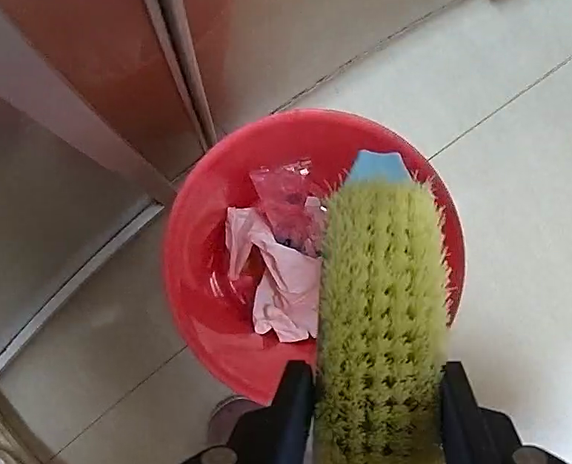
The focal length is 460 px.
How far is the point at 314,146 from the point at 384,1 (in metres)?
0.167

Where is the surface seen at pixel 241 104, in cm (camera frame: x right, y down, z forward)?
(-4.4, -11.7, 40.7)

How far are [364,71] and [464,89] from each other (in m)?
0.145

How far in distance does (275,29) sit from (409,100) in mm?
311

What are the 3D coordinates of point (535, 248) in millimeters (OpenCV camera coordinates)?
(344, 21, 561)

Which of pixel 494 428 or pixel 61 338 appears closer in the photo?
pixel 494 428

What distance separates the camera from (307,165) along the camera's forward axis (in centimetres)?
36.7

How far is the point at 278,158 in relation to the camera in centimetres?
35.7

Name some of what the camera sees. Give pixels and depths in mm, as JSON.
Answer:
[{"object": "yellow scrub brush", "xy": [381, 317], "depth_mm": 95}, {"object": "red bin", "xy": [207, 274], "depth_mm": 423}]

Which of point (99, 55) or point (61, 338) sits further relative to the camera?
point (61, 338)

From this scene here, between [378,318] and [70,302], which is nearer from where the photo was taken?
[378,318]

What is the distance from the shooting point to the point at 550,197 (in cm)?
56.8

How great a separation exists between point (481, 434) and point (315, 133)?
27.4cm

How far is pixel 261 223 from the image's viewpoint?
1.438 feet

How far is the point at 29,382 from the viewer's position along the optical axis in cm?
48.0

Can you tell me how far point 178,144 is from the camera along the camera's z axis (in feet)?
1.243

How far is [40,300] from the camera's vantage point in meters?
0.437

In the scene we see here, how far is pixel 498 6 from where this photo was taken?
1.908 feet
